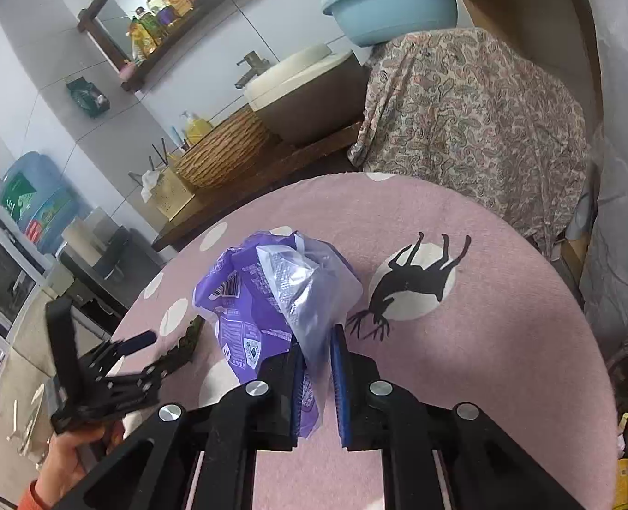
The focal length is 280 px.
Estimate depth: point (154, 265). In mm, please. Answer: 1036
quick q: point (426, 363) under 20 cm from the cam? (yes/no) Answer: yes
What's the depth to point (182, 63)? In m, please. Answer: 0.833
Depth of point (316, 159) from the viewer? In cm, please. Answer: 59.0
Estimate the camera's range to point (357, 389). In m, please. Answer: 0.081
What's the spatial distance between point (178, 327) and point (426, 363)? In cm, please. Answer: 33.0
